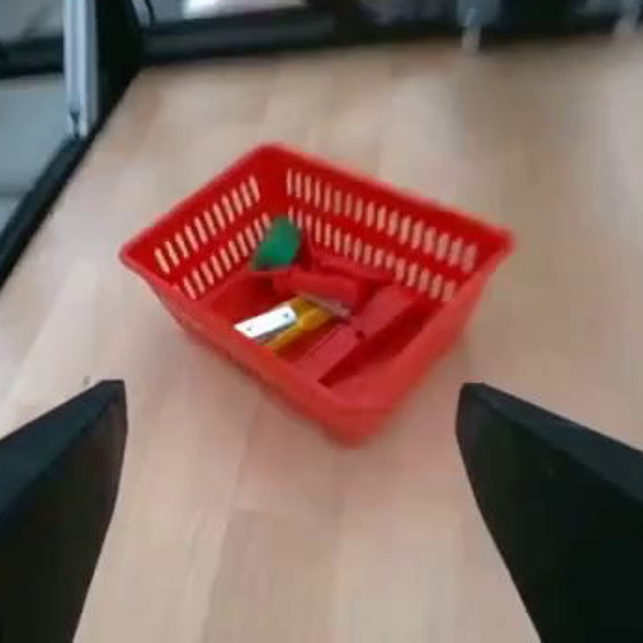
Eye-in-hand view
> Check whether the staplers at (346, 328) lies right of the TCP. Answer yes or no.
Yes.
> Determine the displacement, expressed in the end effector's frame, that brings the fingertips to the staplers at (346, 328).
Right: 0.042m; down: 0.061m; forward: 0.188m.
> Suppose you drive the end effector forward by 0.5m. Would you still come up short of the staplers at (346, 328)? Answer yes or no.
No.
